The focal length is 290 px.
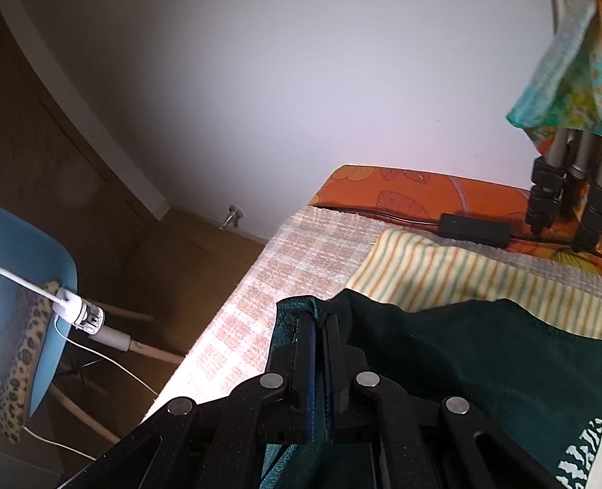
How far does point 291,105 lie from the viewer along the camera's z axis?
346 mm

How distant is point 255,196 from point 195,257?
18.98 inches

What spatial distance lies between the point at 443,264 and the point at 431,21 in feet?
0.649

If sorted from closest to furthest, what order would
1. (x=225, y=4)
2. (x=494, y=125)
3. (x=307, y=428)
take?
(x=307, y=428)
(x=494, y=125)
(x=225, y=4)

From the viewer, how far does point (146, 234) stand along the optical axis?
1.293 meters

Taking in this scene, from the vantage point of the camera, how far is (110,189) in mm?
1110

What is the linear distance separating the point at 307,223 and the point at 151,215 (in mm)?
1221

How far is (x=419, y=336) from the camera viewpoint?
0.546ft

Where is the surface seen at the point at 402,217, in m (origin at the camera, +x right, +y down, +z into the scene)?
(0.102, -0.027, 0.284)

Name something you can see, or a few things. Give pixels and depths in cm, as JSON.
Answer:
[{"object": "checked blanket", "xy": [296, 272], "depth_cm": 29.1}]

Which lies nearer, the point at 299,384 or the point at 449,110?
the point at 299,384

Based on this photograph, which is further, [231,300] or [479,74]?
[231,300]

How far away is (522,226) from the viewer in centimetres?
20.7

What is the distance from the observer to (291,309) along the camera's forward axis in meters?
0.130

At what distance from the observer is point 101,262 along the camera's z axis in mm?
1141

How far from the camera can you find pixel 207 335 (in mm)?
290

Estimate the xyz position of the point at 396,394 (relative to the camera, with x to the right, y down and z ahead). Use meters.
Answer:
(0.025, 0.039, 0.067)

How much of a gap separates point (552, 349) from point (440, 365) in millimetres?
83
